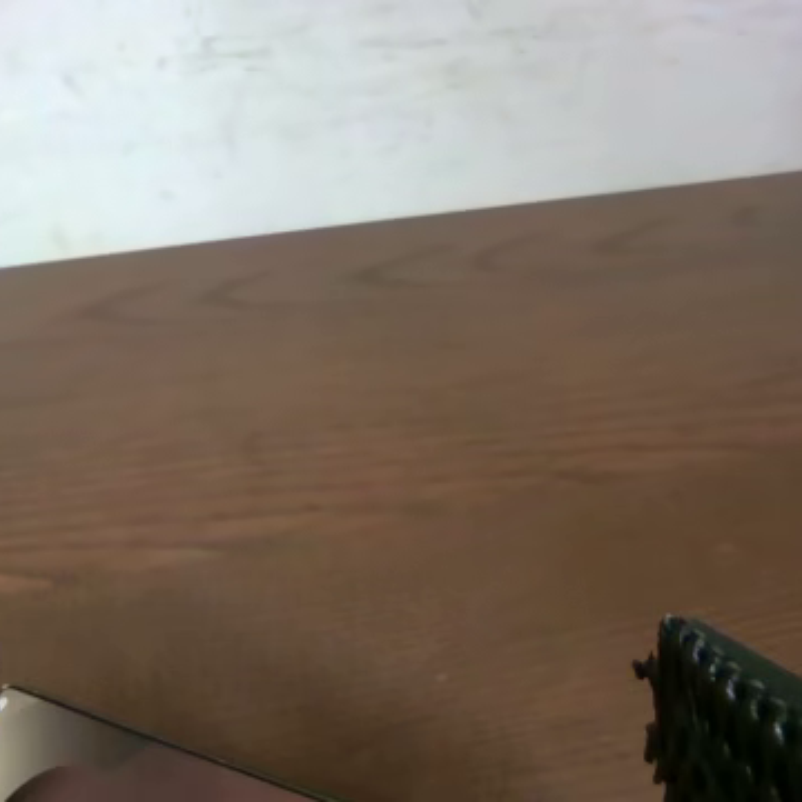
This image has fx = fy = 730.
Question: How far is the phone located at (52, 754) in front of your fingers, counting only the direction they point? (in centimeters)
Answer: About 9.3 cm

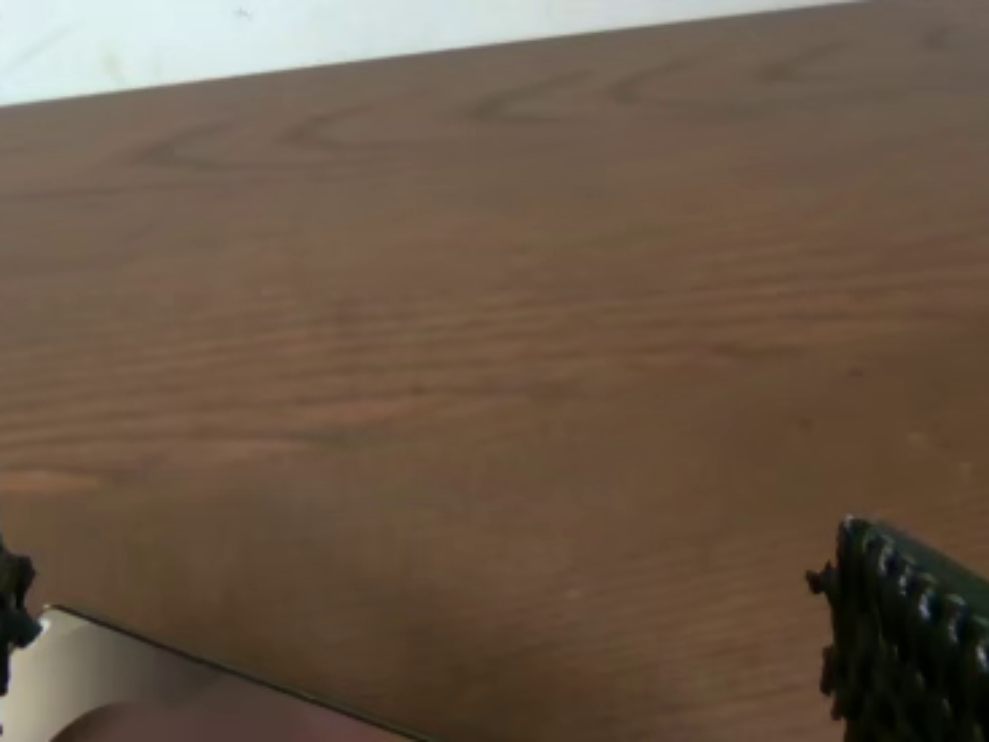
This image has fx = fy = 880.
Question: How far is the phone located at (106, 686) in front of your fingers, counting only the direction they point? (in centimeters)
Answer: About 9.3 cm

